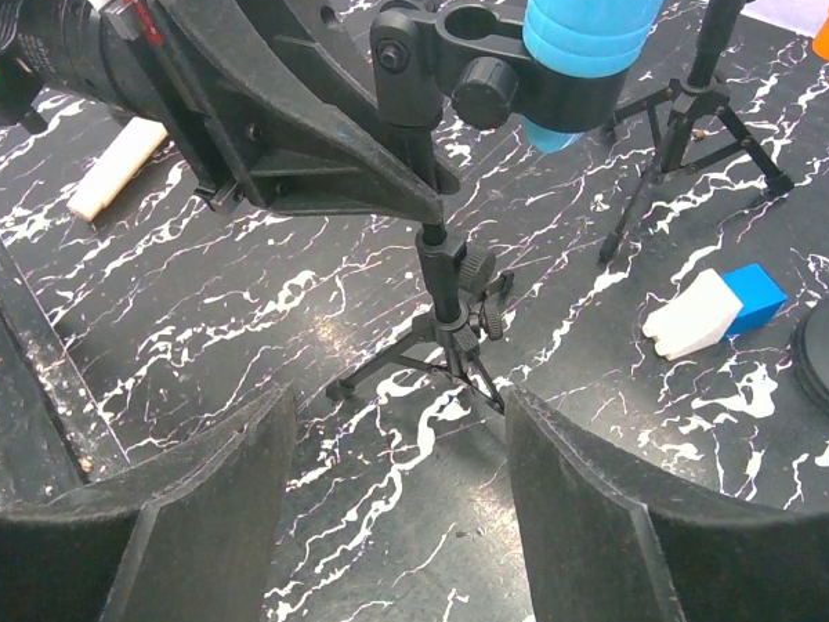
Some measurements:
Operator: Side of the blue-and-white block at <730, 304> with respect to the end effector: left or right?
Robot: Right
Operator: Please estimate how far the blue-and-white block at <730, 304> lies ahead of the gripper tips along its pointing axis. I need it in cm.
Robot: Around 14.8 centimeters
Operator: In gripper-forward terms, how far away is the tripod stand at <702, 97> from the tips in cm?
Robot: Around 26.9 centimeters
